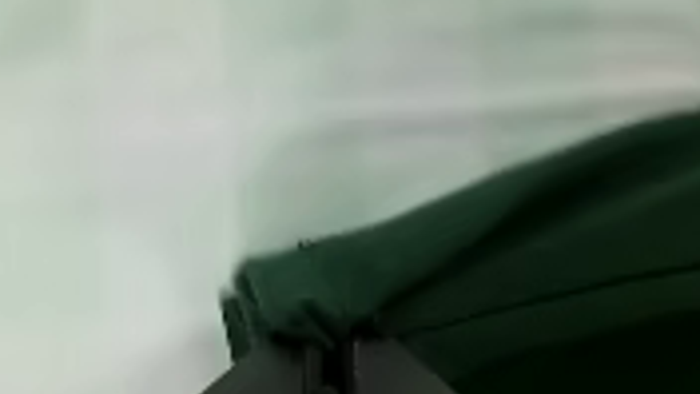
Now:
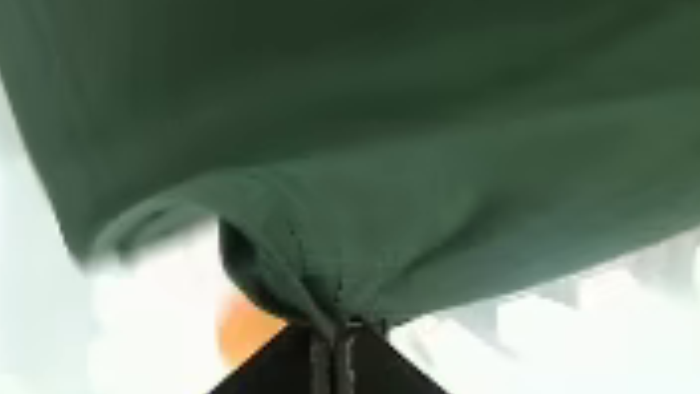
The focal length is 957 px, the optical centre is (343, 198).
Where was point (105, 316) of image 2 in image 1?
out of view
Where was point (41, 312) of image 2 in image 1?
out of view
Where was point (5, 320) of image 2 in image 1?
out of view
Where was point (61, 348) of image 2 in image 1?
out of view
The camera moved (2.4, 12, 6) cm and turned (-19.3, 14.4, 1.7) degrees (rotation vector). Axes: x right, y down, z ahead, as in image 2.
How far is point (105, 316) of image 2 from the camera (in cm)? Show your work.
In image 1: out of view, so can't triangulate
Depth by eye: about 28.8 cm
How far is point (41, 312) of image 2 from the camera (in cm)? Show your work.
In image 1: out of view, so can't triangulate
Depth by eye: about 27.9 cm
